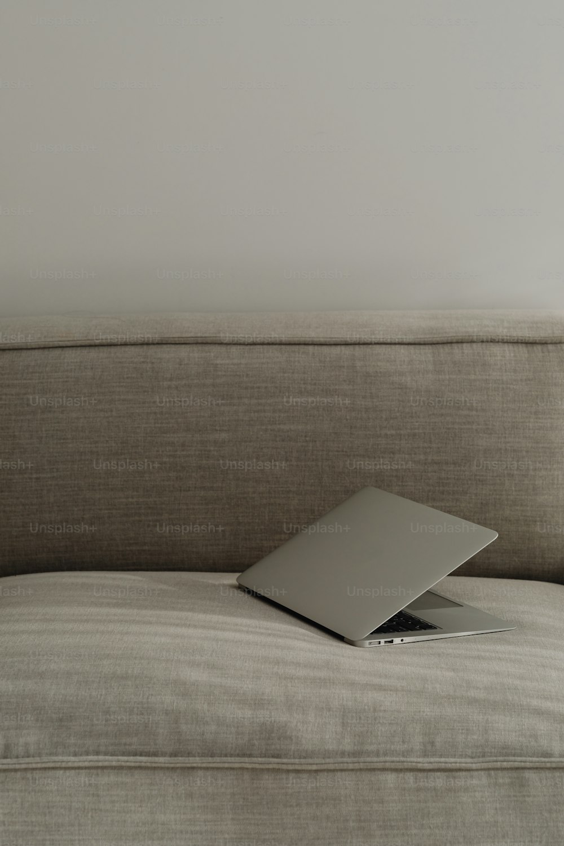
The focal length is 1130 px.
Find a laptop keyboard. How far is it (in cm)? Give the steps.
Position in the image: (402, 624)
Edges: (370, 633), (437, 626)
Span in the image = sqrt((437 - 370)^2 + (633 - 626)^2) = 67 px
Actual span: about 8.4 cm
Depth = focal length * actual span / span in the image = 1130 * 8.4 / 67 = 141.7 cm
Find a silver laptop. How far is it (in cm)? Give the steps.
Position in the image: (376, 571)
Edges: (245, 571), (513, 627)
Span in the image = sqrt((513 - 245)^2 + (627 - 571)^2) = 274 px
Actual span: about 35.5 cm
Depth = focal length * actual span / span in the image = 1130 * 35.5 / 274 = 146.4 cm
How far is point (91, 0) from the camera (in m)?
1.89
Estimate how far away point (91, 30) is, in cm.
189.0
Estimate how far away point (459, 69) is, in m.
1.90
